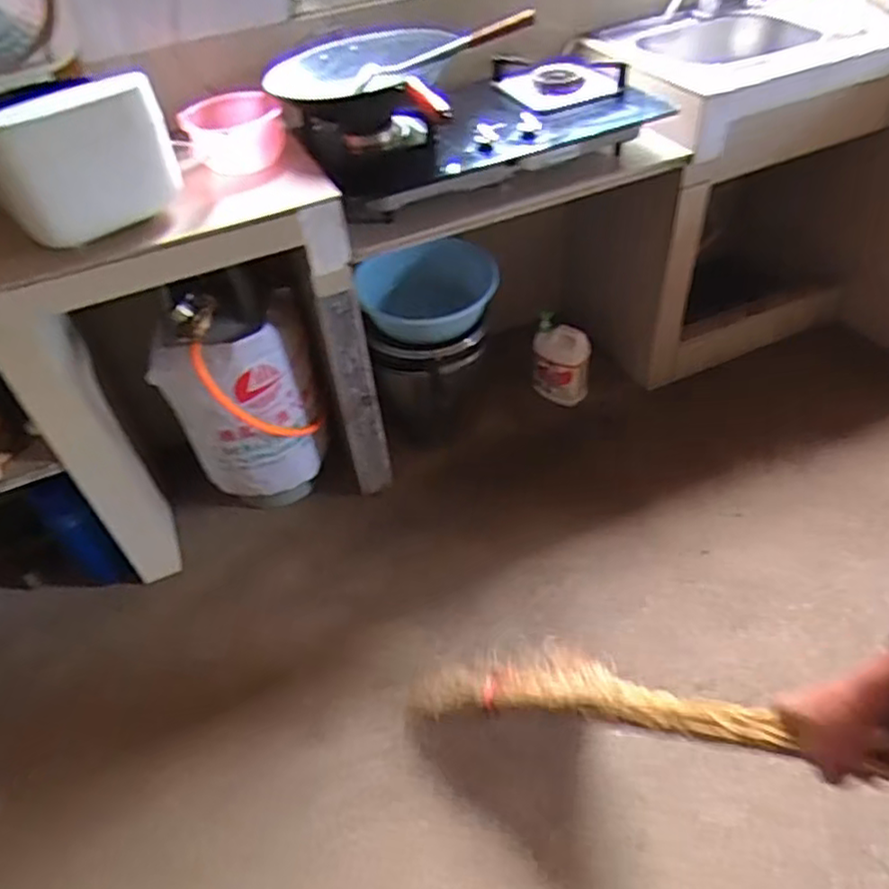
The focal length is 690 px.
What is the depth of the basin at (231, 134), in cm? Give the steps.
Edge pixels: (177, 124), (285, 124)
Actual size ≈ 19.6 cm
Size in pixels = 285 − 177 = 108 px
Distance from the camera = focal length × actual size / size in pixels = 690 × 19.6 / 108 = 125.2 cm
